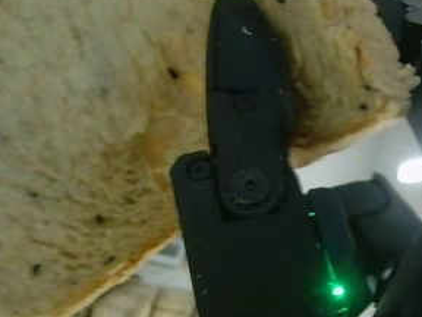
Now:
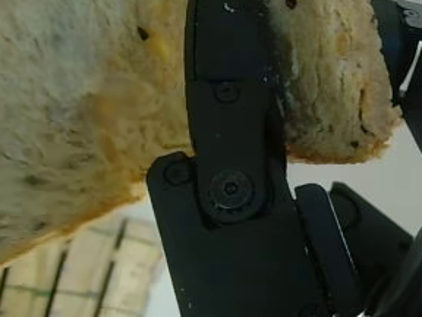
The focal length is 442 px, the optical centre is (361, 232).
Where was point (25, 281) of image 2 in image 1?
out of view
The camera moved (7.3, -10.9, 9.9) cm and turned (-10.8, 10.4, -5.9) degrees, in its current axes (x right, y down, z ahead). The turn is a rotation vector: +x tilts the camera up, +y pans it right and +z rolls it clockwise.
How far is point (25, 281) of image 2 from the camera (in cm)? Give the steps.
In image 1: out of view, so can't triangulate
Depth by eye ≈ 285.3 cm
